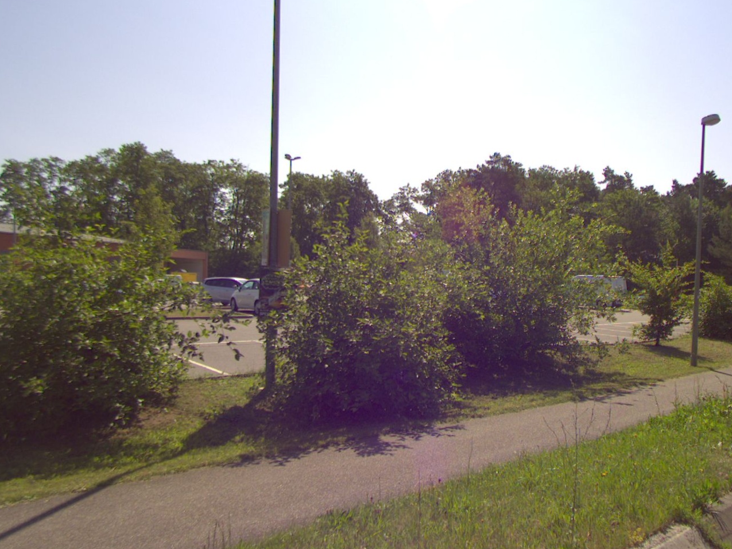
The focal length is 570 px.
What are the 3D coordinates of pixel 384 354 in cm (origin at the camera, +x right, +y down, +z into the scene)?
(28, 105, 779)

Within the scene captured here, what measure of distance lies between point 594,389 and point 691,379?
3.09 metres

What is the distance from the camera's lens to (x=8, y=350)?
6.63 m

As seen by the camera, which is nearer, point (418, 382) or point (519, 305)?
point (418, 382)

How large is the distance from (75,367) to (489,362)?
8.58 metres

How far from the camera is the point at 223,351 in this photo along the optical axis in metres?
13.5

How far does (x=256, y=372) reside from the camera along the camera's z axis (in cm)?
1032

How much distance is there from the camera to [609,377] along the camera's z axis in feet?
38.8

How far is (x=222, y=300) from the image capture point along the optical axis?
762 cm

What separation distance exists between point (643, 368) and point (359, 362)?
900 centimetres

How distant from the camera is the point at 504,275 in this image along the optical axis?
13.6 metres

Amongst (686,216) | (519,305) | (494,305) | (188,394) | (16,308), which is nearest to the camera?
(16,308)

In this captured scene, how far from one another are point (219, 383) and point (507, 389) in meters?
5.05

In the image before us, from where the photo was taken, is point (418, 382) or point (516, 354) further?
point (516, 354)

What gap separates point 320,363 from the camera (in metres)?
8.23

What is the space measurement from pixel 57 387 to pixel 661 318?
57.1ft

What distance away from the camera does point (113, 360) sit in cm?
707

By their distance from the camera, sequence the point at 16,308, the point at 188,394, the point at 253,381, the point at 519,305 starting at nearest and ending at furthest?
the point at 16,308 → the point at 188,394 → the point at 253,381 → the point at 519,305

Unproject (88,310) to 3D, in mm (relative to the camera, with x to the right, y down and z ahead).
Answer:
(-3578, 454, 7646)

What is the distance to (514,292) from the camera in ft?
40.9

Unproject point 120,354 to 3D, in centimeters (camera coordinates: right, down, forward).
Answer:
(-318, 100, 763)

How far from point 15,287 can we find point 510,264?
9.45 meters

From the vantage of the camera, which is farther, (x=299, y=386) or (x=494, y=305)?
(x=494, y=305)
